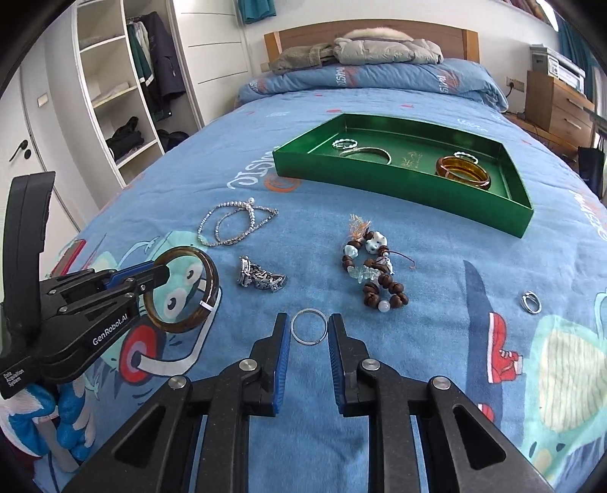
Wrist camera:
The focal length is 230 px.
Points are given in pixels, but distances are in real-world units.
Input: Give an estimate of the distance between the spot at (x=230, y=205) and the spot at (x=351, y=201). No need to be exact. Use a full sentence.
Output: The estimated distance from the spot at (x=351, y=201) to the spot at (x=230, y=205) is 142 mm.
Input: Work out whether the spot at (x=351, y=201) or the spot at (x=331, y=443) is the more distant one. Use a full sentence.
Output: Checking the spot at (x=351, y=201) against the spot at (x=331, y=443), the farther from the camera turns out to be the spot at (x=351, y=201).
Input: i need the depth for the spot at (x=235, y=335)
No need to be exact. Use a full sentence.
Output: Seen from the camera, the spot at (x=235, y=335) lies at a depth of 157 mm.
